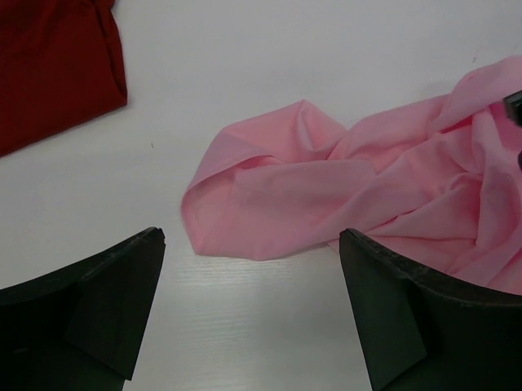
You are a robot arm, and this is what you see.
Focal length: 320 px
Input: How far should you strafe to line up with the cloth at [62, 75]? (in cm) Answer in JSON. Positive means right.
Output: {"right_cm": -23.1}
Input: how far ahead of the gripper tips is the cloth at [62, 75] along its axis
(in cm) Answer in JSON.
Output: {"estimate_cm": 26.9}
